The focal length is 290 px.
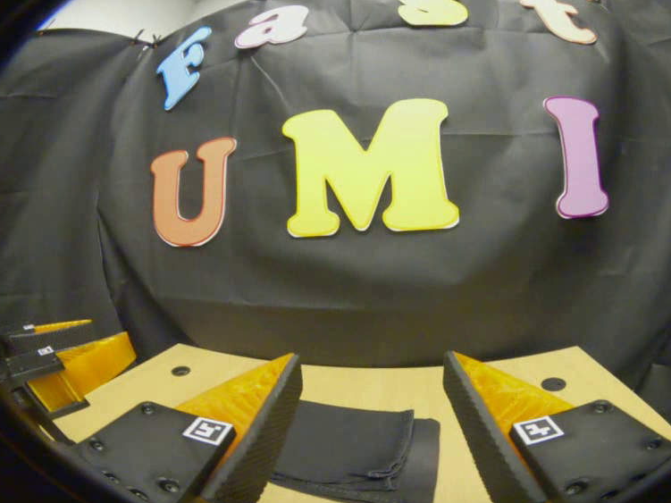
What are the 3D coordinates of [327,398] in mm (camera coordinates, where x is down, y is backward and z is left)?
(404, -610, 31)

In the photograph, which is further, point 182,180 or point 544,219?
point 182,180

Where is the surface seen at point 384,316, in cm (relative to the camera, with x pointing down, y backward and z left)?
(17.7, -65.7, -11.4)

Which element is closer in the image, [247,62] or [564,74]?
[564,74]

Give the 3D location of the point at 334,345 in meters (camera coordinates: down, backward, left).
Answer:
(0.277, -0.712, 0.007)

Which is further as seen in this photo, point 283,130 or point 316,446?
point 283,130

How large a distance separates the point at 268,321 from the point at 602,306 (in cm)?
90.0

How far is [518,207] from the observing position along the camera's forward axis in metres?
0.519

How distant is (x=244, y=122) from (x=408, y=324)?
72.0cm

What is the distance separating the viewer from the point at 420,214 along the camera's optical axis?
588 millimetres

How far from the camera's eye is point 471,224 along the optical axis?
56.1 centimetres

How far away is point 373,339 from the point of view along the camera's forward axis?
0.686m

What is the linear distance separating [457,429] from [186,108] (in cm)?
115.8

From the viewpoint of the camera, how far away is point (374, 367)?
723 millimetres

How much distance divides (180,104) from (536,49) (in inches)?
40.63

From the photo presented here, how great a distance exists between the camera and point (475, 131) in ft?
1.727

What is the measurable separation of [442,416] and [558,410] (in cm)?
56.2

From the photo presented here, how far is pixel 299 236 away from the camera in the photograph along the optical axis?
665 mm

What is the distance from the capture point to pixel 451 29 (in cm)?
49.9

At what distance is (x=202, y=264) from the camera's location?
73.7 centimetres

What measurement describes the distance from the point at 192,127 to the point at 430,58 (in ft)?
2.249
